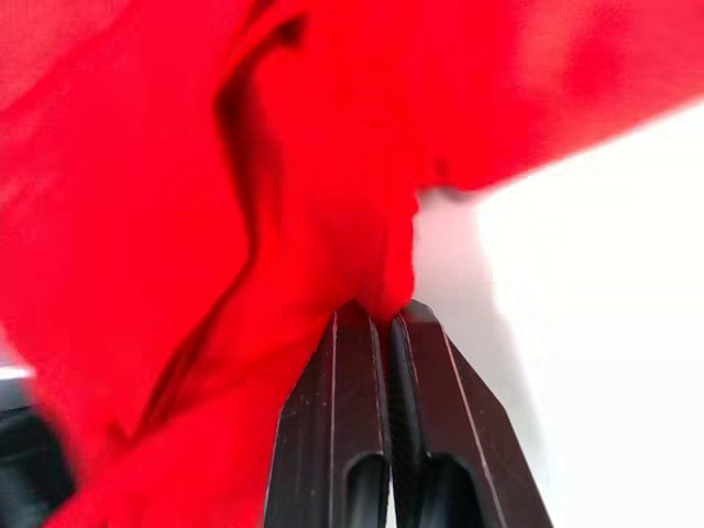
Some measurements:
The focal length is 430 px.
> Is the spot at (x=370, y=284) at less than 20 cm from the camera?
yes
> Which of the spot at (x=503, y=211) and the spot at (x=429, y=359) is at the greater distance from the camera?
the spot at (x=503, y=211)
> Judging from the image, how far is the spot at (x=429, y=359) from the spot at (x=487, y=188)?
4.4 cm
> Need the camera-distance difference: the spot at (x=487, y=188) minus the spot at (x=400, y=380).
2.5 cm
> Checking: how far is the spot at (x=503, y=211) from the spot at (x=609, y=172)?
2.3 cm
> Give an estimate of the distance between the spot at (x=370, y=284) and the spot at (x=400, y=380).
2.3 cm
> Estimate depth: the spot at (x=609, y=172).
8.9 cm
